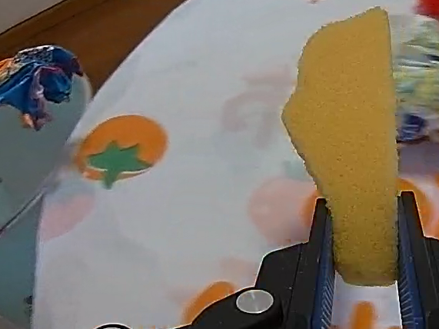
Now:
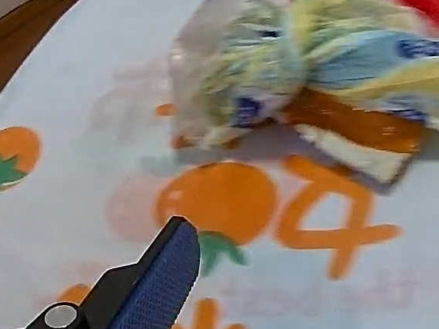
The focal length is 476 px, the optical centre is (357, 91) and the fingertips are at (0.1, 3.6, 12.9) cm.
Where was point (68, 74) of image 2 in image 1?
[189, 71]
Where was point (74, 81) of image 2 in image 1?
[198, 78]
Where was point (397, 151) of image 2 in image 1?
out of view
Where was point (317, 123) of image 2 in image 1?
out of view
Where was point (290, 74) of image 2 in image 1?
out of view
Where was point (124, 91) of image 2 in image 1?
[259, 94]
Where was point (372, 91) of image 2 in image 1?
out of view
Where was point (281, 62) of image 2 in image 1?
out of view
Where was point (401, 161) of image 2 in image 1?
out of view
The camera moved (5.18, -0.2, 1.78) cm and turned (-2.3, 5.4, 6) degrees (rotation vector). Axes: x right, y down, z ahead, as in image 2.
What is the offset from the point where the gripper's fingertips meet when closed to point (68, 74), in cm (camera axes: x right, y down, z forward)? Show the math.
In image 1: (189, 71)
Lens distortion: too large to triangulate
Depth: about 27.4 cm
Right of the camera: about -19.2 cm
Down from the camera: about -1.1 cm
From the fingertips = (right, down, depth) - fingertips = (-19.2, -1.1, 27.4) - (0.1, 3.6, 12.9) = (-19.3, -4.7, 14.5) cm
Is that point where the fingertips would close? no
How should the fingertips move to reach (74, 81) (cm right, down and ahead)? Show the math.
In image 1: (198, 78)
Lens distortion: too large to triangulate
Depth: about 26.8 cm
Right of the camera: about -18.2 cm
Down from the camera: about -0.7 cm
From the fingertips = (right, down, depth) - fingertips = (-18.2, -0.7, 26.8) - (0.1, 3.6, 12.9) = (-18.3, -4.3, 13.9) cm
Is that point where the fingertips would close? no
